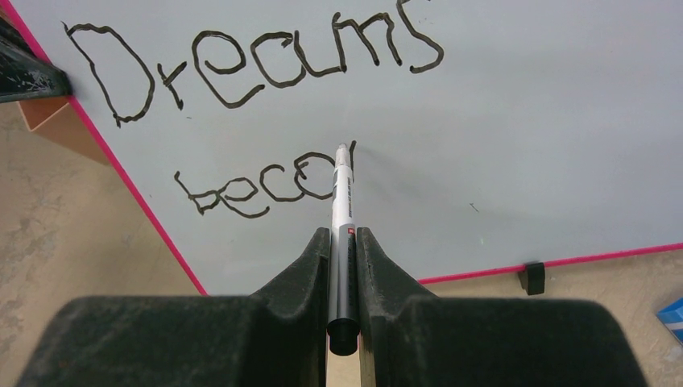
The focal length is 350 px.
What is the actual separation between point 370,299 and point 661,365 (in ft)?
1.026

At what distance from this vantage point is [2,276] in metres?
0.411

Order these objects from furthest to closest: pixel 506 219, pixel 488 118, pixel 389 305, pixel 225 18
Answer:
pixel 506 219
pixel 488 118
pixel 225 18
pixel 389 305

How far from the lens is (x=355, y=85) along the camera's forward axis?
20.1 cm

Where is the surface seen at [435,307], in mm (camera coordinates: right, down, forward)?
(9, 11, 37)

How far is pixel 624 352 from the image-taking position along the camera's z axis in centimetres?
3.2

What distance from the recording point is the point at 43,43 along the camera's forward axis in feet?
0.644

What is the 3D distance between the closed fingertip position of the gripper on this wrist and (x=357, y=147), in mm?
89

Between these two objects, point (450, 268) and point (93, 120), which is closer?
point (93, 120)

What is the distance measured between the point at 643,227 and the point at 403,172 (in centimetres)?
18.2

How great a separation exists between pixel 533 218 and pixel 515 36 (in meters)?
0.128

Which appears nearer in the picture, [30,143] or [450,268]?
[450,268]

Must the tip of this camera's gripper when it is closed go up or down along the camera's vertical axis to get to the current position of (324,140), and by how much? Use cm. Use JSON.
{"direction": "up", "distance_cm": 5.3}

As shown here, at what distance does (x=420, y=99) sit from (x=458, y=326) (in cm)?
18.7

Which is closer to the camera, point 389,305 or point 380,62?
point 389,305

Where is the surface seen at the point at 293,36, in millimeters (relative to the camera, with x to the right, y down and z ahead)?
(-29, -88, 188)

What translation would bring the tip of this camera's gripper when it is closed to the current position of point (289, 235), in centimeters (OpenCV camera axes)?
(-4.3, 1.2, 11.8)

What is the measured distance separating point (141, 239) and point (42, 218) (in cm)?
15.1

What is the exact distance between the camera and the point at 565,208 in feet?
0.794

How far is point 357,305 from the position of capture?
0.103 meters

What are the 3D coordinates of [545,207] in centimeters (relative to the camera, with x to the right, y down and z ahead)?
(13.8, 0.5, 24.3)

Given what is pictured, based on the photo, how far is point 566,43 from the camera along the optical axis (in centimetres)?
18.3

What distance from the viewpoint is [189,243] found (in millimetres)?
278

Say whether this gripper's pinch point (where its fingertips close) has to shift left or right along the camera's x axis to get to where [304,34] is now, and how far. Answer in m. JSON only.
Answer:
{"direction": "left", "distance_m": 0.022}

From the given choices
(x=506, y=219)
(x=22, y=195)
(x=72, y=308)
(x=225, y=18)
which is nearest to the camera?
(x=72, y=308)

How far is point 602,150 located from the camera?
0.712ft

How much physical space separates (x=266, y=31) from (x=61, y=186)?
0.409m
